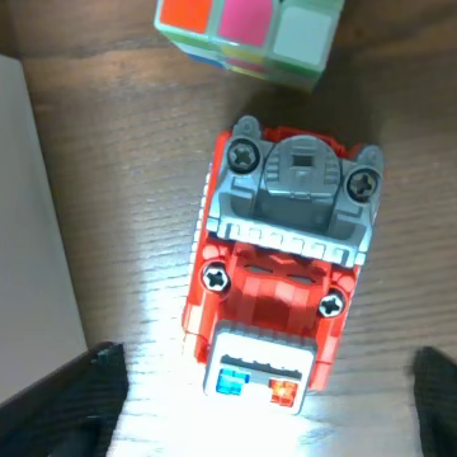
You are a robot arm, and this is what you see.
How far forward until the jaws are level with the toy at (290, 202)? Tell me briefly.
5.4 centimeters.
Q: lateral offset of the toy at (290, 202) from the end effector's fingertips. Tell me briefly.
Roughly 0.8 centimeters right for the toy at (290, 202).
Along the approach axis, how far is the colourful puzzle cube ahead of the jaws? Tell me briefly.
Approximately 6.8 centimeters.
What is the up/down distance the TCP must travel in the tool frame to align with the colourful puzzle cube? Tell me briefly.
Just 7.1 centimeters up.
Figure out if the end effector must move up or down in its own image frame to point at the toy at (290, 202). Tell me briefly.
Nudge it up.
